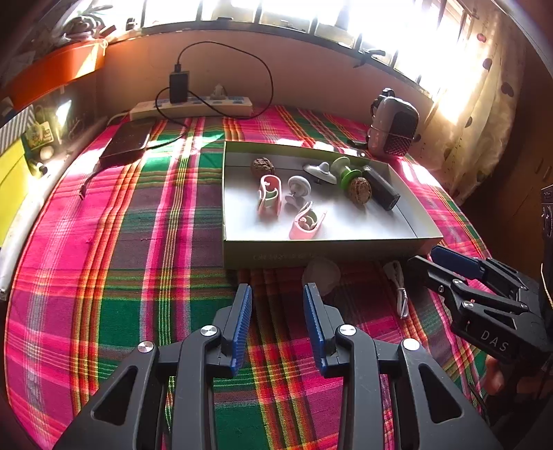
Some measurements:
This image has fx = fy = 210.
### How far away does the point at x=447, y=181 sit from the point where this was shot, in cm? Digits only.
65.3

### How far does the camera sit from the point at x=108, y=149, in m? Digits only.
0.221

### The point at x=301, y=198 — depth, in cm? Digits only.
23.3

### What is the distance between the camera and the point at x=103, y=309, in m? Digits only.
0.114

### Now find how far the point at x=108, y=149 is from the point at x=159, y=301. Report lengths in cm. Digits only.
25.3

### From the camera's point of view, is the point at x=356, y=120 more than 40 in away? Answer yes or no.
No.

